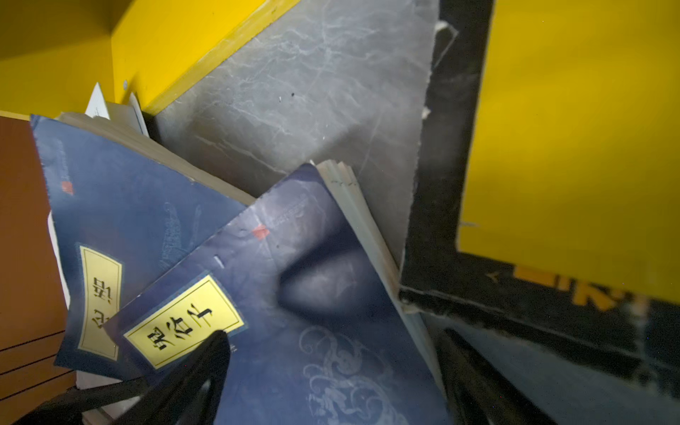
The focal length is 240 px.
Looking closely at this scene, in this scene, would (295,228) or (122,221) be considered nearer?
(295,228)

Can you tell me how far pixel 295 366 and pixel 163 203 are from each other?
10.6 cm

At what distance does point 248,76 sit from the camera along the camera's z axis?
15.7 cm

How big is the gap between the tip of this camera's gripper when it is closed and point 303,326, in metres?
0.018

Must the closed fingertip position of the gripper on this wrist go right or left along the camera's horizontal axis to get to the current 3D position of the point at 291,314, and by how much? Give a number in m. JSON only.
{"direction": "left", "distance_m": 0.017}

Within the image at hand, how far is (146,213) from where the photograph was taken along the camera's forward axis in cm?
13.5

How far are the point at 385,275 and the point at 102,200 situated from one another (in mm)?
161

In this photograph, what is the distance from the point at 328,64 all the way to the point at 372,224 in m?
0.081

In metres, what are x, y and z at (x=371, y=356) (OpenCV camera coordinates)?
(0.016, 0.058, 0.097)

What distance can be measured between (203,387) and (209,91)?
17.9 centimetres

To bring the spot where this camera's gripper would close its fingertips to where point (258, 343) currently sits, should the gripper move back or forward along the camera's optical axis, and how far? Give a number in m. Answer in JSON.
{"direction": "forward", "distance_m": 0.027}

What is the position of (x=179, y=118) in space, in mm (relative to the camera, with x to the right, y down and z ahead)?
(-132, -71, 206)

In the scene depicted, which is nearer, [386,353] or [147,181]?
[386,353]

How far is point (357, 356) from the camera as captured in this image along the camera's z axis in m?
0.100

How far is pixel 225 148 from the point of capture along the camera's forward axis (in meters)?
0.173

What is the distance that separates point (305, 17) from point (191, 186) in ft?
0.348

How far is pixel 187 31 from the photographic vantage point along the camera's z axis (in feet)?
0.590

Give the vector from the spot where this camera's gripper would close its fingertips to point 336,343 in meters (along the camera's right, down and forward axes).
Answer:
(0.003, 0.005, 0.008)

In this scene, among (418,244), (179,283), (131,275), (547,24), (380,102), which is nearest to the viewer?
(547,24)

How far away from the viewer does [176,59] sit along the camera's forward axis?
0.190 m

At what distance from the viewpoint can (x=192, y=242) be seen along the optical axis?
13.4 cm

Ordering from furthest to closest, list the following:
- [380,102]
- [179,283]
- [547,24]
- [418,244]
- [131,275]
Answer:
[131,275] → [179,283] → [380,102] → [418,244] → [547,24]

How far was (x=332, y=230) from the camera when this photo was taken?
94 mm

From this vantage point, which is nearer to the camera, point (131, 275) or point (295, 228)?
point (295, 228)

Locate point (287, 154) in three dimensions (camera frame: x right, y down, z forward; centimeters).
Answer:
(-2.7, -2.9, 14.1)

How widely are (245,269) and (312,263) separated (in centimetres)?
3.6

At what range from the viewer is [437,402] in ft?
0.289
